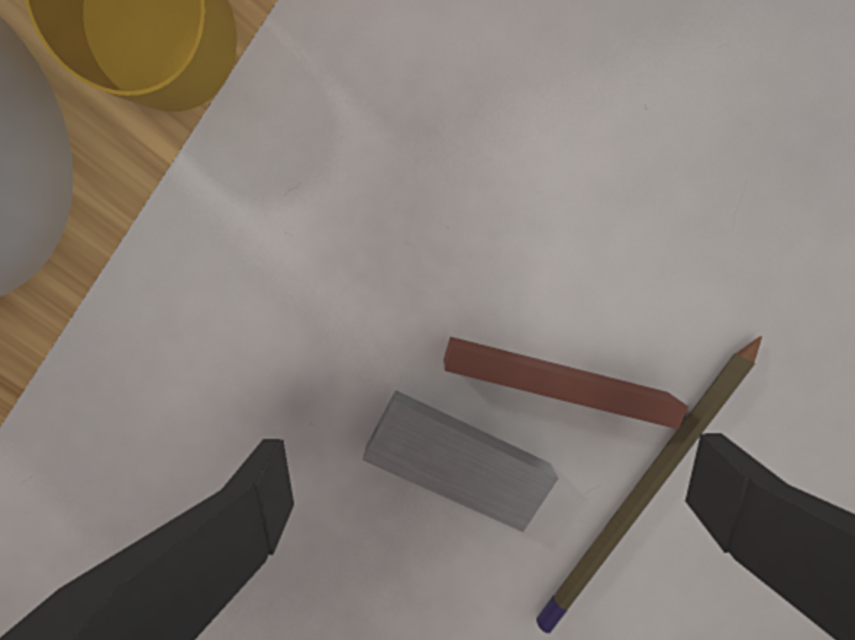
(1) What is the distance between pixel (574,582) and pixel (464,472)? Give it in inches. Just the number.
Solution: 3
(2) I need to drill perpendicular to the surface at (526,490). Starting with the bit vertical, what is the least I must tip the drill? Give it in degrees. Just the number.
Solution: 0
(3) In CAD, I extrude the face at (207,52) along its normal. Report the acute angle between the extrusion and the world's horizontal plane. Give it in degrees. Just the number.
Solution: 1
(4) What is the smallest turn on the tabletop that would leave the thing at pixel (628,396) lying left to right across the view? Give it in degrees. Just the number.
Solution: 15
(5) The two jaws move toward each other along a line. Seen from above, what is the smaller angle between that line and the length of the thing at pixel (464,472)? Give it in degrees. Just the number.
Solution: 28
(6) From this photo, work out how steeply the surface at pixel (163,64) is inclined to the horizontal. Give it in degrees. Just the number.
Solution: 0
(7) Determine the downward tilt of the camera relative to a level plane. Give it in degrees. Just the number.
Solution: 77
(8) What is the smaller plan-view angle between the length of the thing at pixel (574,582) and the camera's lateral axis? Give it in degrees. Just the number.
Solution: 62
